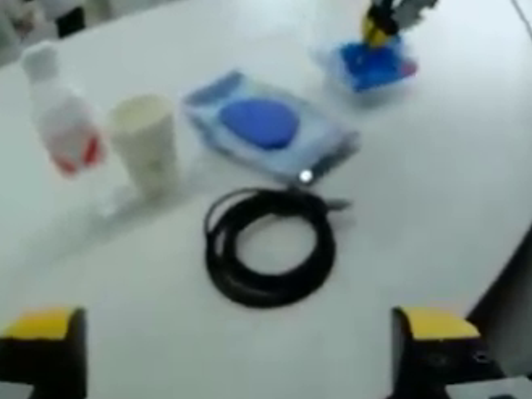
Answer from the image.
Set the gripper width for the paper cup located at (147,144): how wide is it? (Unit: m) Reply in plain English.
That'd be about 0.055 metres.

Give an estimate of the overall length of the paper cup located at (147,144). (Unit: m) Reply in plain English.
I'd put the paper cup located at (147,144) at 0.101 metres.

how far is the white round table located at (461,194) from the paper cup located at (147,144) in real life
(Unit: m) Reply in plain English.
Close to 0.306 metres.

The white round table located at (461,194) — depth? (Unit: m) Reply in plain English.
The white round table located at (461,194) sits about 0.285 metres away.

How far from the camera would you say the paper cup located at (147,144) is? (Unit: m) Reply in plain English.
I'd estimate 0.303 metres.

